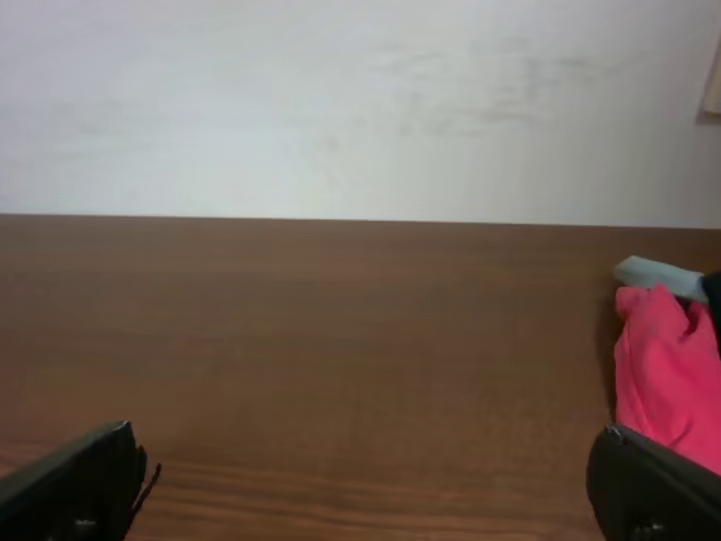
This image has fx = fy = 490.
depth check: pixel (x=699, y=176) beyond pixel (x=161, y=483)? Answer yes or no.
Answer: yes
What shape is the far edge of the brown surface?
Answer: It is a straight line.
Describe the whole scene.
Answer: A brown wood-grain surface fills most of the lower part of the view, with a pale, slightly smudged wall behind it. Some bright pink fabric lies at the right, near a light grey item and something black. Two dark gripper fingers show in the bottom corners.
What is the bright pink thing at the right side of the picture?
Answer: A piece of crumpled fabric
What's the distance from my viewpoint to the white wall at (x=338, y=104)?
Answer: Approximately 56.7 centimetres.
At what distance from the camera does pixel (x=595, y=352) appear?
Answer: Roughly 38.6 centimetres from the viewpoint.
